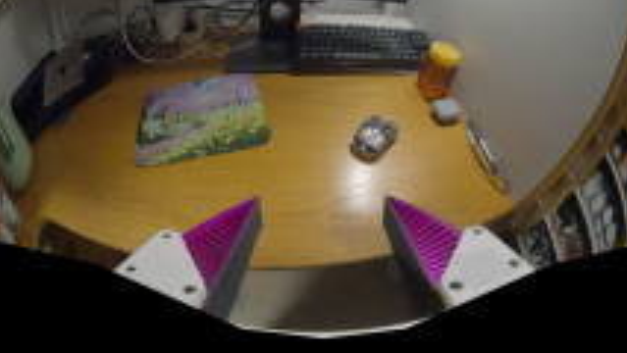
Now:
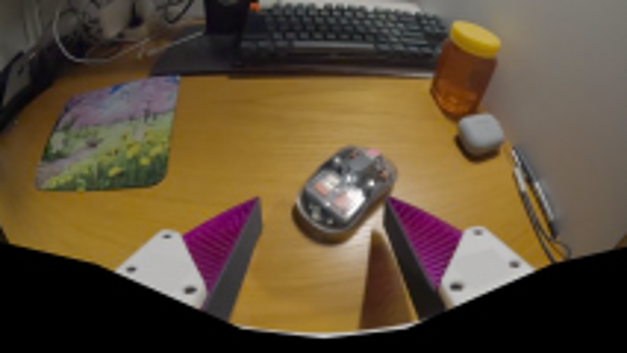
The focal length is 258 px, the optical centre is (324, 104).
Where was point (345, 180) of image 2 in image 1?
[375, 131]
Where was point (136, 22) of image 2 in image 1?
[191, 28]
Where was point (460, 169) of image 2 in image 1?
[433, 130]
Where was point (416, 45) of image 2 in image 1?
[408, 54]
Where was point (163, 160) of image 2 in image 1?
[266, 129]
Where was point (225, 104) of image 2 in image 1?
[293, 93]
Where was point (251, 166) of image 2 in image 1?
[322, 128]
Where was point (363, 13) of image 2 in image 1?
[373, 31]
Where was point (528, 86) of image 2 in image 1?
[476, 83]
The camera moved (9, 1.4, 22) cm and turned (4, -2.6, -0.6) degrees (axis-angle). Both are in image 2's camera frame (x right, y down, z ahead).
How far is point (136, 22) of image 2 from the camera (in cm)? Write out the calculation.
In image 1: (191, 28)
Lens distortion: too large to triangulate
Estimated depth ≈ 45.6 cm
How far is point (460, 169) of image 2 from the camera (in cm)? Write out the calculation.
In image 1: (433, 130)
Lens distortion: too large to triangulate
Estimated depth ≈ 25.9 cm
